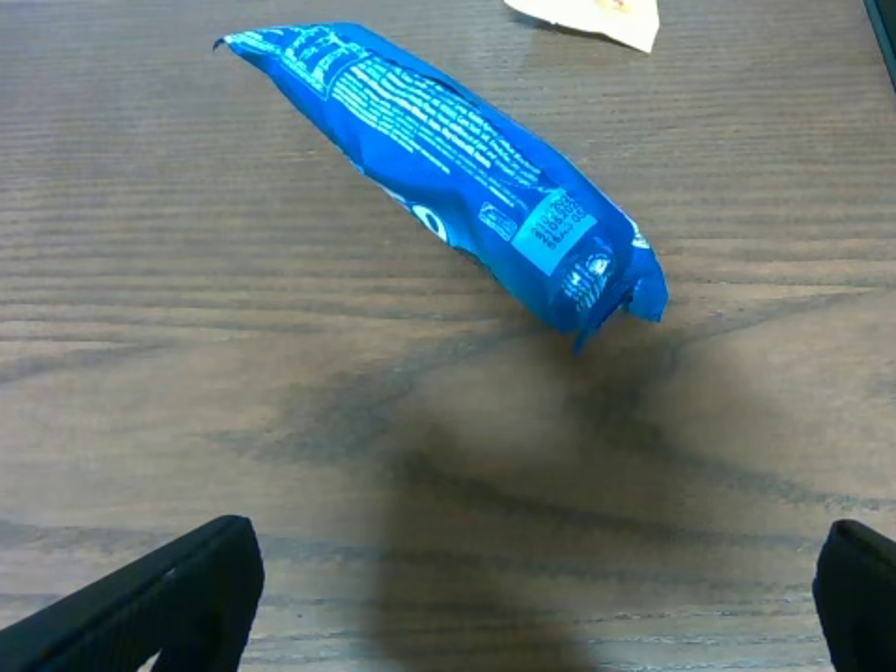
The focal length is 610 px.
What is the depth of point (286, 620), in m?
0.182
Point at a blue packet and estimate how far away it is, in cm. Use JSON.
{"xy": [493, 189], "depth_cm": 18.9}
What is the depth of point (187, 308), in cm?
22.2
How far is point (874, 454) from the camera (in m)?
0.194
